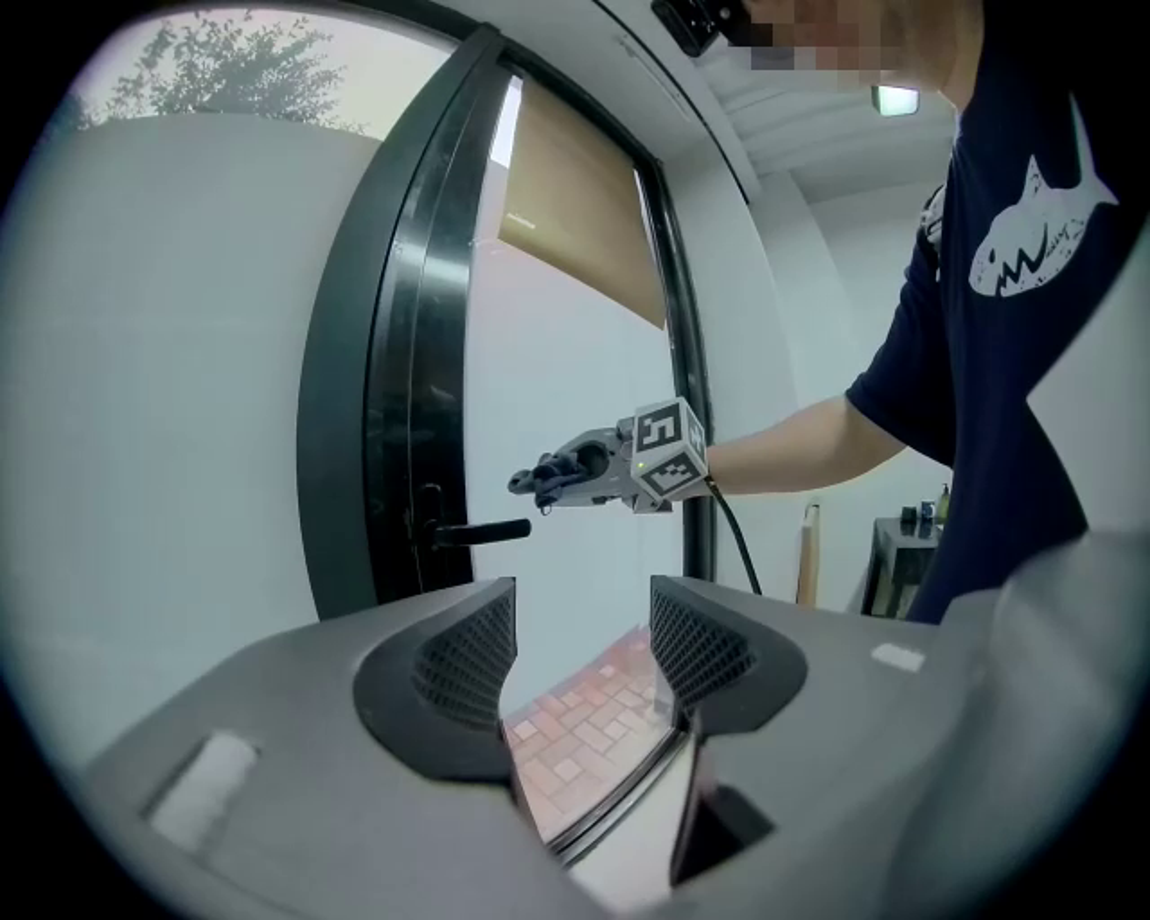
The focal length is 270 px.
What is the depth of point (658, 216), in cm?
84.3
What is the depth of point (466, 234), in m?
0.332
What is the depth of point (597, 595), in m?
0.520
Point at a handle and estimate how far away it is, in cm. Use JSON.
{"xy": [471, 532], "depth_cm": 28.4}
